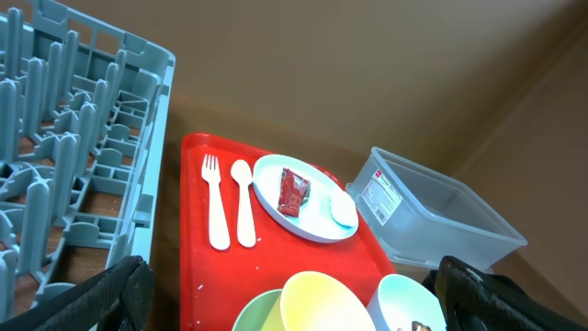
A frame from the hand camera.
Question: How far is the cup at x=332, y=303 displaced vertically from the end effector's aim, in the end effector frame? [inches] Round it. Just the number. Count up as positive.
Answer: -5

Question: Which way is the cup at x=332, y=303 from the gripper, left or right?
Answer: right

